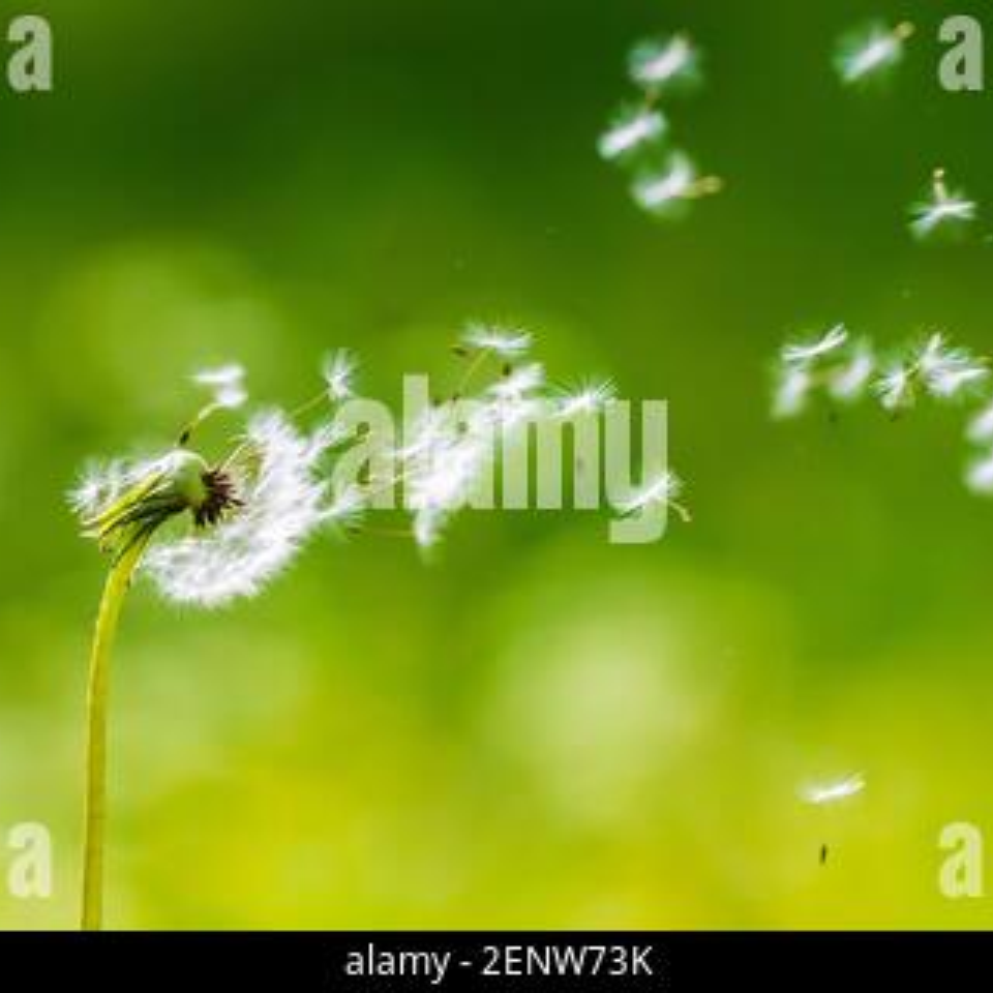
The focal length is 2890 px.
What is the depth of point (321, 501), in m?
0.35
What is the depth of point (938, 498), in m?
0.43
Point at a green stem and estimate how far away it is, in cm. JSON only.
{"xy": [97, 727], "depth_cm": 30.2}
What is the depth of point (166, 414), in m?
0.44
